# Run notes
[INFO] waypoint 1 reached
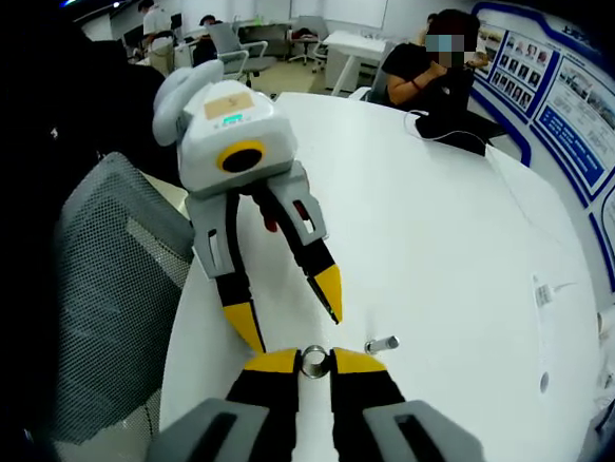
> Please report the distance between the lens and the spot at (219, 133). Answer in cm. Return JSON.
{"result_cm": 9.9}
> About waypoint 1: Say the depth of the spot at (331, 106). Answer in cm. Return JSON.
{"result_cm": 48.9}
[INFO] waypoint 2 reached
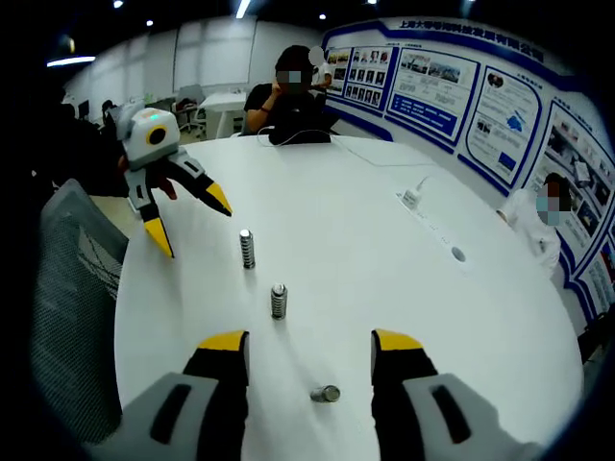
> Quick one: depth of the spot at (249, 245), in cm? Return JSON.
{"result_cm": 22.9}
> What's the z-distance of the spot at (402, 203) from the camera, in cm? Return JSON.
{"result_cm": 44.2}
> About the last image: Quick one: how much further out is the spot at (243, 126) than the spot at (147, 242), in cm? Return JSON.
{"result_cm": 89.8}
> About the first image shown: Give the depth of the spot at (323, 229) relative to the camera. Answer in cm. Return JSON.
{"result_cm": 16.5}
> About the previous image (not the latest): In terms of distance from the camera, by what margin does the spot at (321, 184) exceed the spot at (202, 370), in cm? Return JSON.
{"result_cm": 15.0}
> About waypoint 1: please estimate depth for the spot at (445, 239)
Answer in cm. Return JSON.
{"result_cm": 28.8}
